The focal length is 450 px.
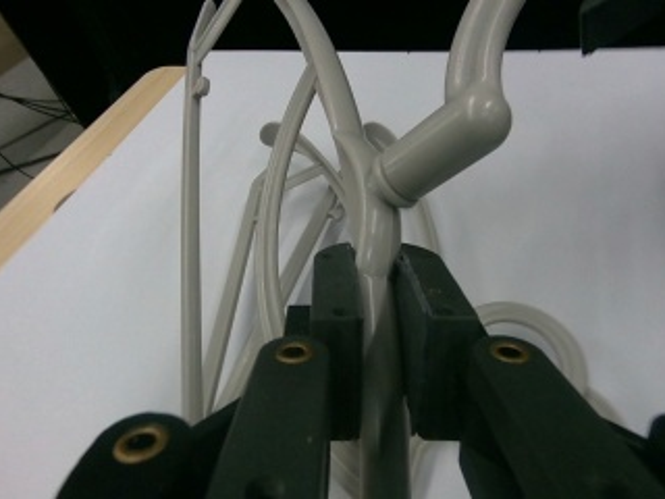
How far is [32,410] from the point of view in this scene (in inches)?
10.64

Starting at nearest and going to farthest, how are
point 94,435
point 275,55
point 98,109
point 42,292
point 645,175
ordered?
point 94,435 < point 645,175 < point 42,292 < point 275,55 < point 98,109

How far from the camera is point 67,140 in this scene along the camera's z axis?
1709 mm

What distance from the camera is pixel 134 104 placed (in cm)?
53.4

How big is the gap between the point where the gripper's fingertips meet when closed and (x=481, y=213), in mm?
221

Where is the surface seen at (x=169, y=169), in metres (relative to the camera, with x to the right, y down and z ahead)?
(-0.146, -0.072, 0.406)

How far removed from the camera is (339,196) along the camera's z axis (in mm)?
317

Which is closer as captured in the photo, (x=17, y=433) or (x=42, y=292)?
(x=17, y=433)

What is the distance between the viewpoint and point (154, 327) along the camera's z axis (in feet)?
0.968

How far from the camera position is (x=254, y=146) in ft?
1.332

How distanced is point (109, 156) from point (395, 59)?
299 millimetres

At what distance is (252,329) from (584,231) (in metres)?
0.219

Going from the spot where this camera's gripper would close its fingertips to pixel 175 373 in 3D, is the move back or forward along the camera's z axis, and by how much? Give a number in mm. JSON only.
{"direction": "forward", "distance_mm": 157}

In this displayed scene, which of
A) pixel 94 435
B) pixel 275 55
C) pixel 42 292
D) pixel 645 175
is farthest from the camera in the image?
pixel 275 55

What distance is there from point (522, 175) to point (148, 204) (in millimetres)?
297

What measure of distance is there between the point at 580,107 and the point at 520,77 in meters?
0.063

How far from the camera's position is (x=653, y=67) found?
1.229 ft

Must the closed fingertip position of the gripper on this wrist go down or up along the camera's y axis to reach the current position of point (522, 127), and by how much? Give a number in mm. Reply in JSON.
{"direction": "up", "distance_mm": 105}

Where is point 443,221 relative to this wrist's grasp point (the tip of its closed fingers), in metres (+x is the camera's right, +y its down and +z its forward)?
(0.067, -0.027, 0.200)

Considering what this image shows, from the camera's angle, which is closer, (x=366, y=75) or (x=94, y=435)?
(x=94, y=435)

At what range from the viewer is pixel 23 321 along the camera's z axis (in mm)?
317

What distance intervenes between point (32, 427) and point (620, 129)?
0.445 metres

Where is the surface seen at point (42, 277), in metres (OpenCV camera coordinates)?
(-0.220, 0.021, 0.343)

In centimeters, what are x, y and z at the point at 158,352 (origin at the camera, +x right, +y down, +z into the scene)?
(-10.8, 6.4, 28.3)

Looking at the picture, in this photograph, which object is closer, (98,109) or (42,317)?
(42,317)

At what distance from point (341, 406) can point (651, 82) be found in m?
0.421

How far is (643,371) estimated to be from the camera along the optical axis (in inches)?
8.90
